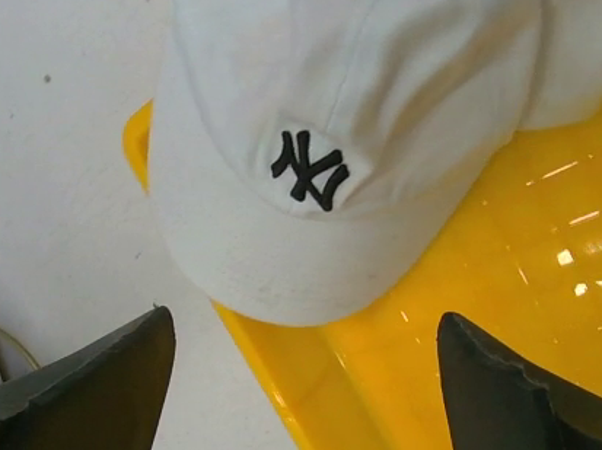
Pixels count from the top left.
Measured directly from the gripper's fingertips, is the white brim more than 9.6 cm away?
Answer:
yep
which direction in depth does the white cap at (362, 47) travel to get to the white brim: farther from the camera or closer to it?
Answer:
farther
Image-space vertical direction of the white brim relative to the white cap at (362, 47): up or down?
Answer:
down
Which way should the gripper move sideways to line up with the white cap at (362, 47), left or right?
Answer:
right
